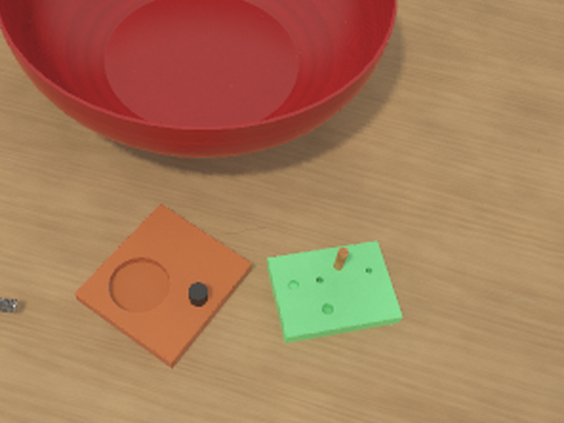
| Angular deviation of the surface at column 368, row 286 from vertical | 90 degrees |
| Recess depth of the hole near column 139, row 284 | 0.2 inches |
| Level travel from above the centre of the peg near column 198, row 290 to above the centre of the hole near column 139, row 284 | 1.4 inches |
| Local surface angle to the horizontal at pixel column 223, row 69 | 0 degrees |
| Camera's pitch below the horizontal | 58 degrees |
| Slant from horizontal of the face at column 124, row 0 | 30 degrees |
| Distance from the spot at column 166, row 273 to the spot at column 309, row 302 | 3.3 inches |
